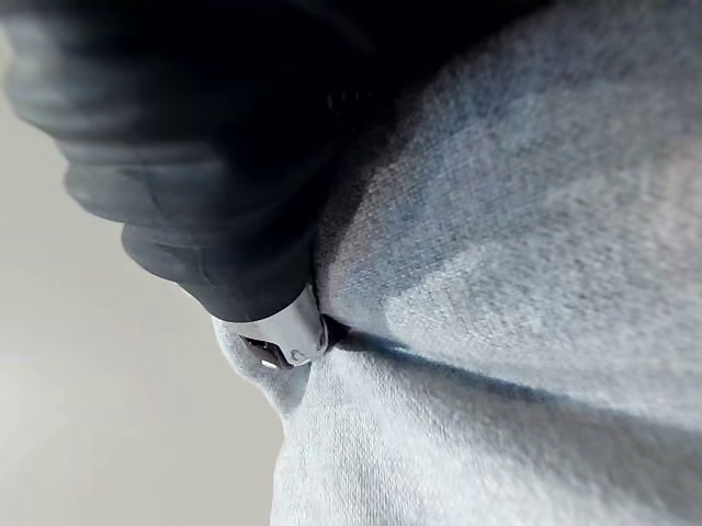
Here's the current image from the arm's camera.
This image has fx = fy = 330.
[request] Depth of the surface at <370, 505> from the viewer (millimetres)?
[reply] It's 99 mm away.
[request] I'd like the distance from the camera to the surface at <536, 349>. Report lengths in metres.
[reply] It's 0.064 m away.
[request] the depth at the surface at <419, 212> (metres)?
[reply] Its depth is about 0.069 m.
